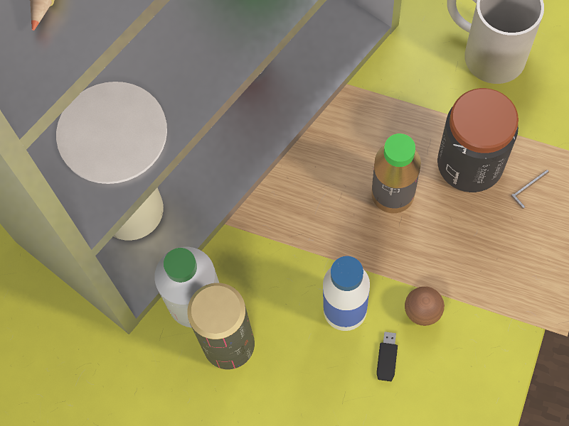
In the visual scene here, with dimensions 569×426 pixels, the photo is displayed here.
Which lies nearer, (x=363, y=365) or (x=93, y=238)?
(x=93, y=238)

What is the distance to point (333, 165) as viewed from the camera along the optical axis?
1145mm

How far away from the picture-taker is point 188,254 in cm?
98.3

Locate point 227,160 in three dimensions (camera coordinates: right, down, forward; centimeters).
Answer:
(-6.2, -5.7, 113.6)

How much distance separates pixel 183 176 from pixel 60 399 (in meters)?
0.266

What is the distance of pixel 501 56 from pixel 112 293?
1.572 feet

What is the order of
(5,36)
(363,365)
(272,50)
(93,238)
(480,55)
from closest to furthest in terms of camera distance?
1. (5,36)
2. (93,238)
3. (272,50)
4. (363,365)
5. (480,55)

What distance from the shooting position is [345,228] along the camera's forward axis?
1.118 m

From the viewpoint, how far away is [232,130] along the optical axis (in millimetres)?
1148

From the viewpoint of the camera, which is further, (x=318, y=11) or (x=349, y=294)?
(x=318, y=11)

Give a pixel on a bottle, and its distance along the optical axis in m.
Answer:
[346,294], 0.980 m

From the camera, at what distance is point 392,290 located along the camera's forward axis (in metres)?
1.092

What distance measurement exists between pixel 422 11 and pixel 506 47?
146 mm

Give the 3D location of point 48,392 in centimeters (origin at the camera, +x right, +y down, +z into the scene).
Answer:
(-24.0, 18.3, 106.8)

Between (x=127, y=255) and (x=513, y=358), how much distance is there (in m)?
0.410

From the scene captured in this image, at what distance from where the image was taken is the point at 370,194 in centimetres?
113.1

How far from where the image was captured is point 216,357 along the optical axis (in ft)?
3.341

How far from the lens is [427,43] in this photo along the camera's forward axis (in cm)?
119.4
